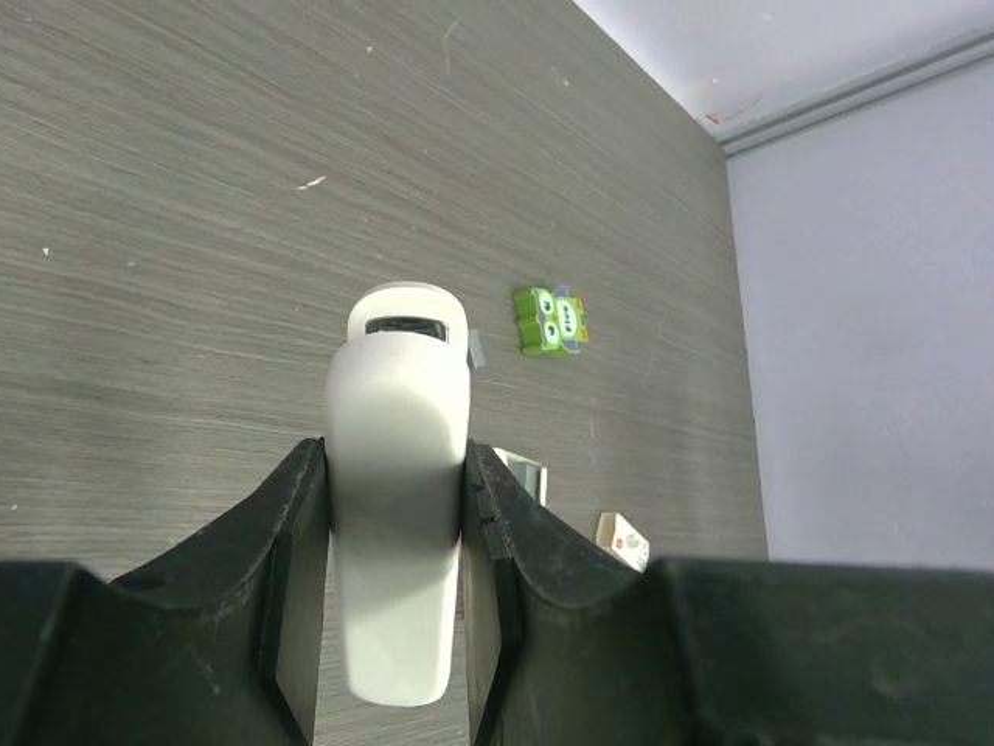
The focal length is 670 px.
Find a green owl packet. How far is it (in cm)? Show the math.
Position in the image: (550, 311)
Edges: (546, 290), (557, 354)
Size in pixels = √((557 - 546)² + (354 - 290)²) = 65 px
Real size ≈ 5.0 cm
Depth = focal length · real size / size in pixels = 670 · 5.0 / 65 = 51.5 cm
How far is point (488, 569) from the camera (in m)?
0.078
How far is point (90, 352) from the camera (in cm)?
28.9
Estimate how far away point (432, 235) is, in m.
0.459
